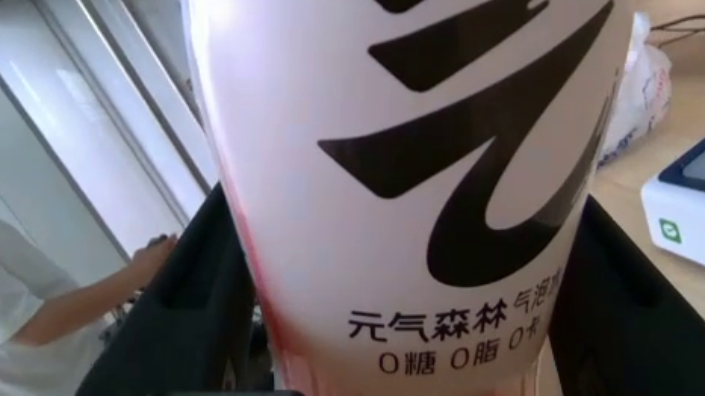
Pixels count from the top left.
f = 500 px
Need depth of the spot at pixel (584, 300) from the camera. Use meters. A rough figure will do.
~0.08 m
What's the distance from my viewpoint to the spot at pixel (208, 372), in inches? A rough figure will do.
~3 in
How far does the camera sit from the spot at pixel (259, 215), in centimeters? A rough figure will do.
~7 cm
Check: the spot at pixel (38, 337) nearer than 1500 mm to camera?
yes
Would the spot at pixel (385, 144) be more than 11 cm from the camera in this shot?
no
